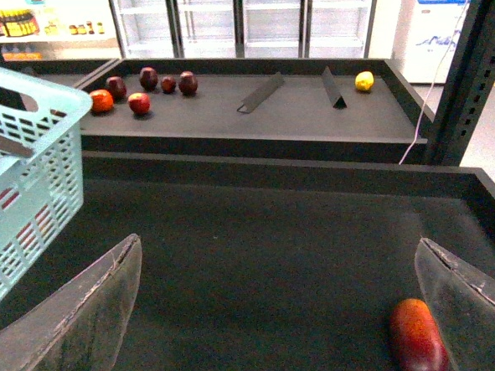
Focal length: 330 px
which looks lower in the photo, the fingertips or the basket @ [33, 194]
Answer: The fingertips are lower in the photo.
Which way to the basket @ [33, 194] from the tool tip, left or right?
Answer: From what I can see, left.
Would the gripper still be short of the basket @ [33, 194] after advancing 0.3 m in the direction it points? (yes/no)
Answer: no
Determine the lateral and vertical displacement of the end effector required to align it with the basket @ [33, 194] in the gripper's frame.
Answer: Shift 0.268 m left and 0.150 m down.
